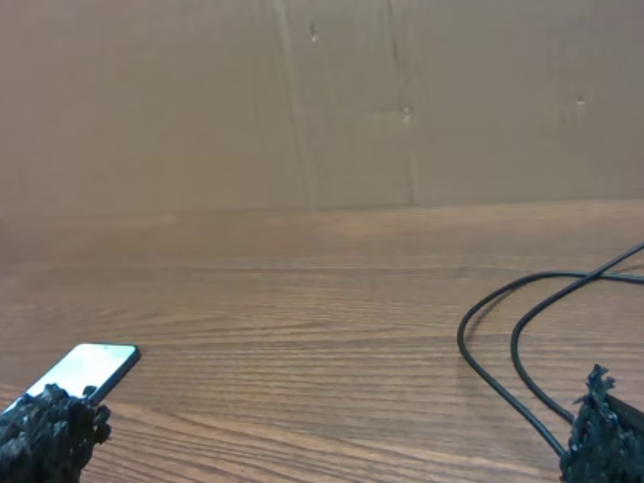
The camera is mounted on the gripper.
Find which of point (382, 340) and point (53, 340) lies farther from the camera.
I think point (53, 340).

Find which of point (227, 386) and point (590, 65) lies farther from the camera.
I think point (590, 65).

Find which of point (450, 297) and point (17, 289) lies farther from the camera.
I think point (17, 289).

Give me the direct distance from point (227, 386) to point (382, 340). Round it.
Just about 13 cm.

